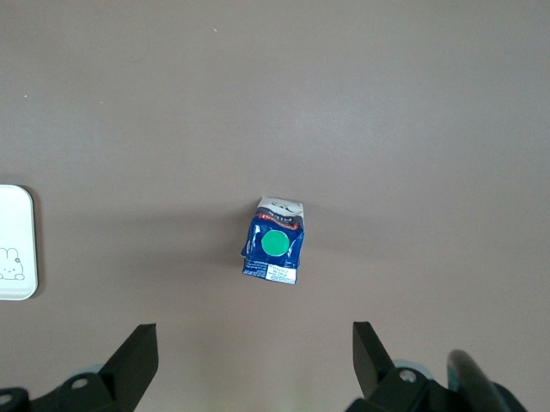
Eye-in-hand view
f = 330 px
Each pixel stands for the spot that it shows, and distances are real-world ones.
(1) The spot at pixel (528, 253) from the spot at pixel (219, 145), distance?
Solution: 61.2 cm.
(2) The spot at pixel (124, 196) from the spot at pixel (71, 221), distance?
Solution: 11.3 cm.
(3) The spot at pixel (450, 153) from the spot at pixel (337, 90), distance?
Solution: 23.5 cm.
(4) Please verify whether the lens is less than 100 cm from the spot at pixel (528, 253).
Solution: Yes.
